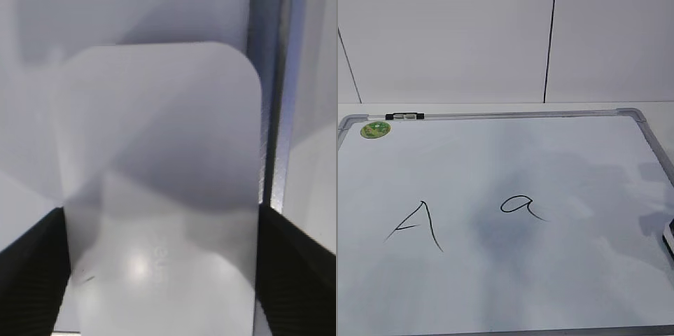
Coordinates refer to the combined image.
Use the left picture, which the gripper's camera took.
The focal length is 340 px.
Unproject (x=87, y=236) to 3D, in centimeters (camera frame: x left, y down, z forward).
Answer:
(2.6, 2.2, 11.1)

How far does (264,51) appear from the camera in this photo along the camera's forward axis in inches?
4.99

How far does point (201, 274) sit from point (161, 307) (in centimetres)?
1.8

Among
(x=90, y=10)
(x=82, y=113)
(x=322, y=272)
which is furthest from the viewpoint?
(x=90, y=10)

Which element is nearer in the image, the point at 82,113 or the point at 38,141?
the point at 82,113

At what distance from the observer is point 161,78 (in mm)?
100

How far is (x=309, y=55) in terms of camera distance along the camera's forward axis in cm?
13.2

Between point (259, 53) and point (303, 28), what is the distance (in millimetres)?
19

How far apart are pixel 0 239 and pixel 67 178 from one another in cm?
7.5

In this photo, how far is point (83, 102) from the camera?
10.1cm

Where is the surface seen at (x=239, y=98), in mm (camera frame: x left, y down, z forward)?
(-21, -21, 101)

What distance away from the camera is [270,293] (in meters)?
0.103

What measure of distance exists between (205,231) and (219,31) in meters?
0.071

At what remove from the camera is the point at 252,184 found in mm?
107

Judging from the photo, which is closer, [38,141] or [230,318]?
[230,318]

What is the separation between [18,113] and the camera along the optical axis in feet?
0.453

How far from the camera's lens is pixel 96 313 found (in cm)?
11.9
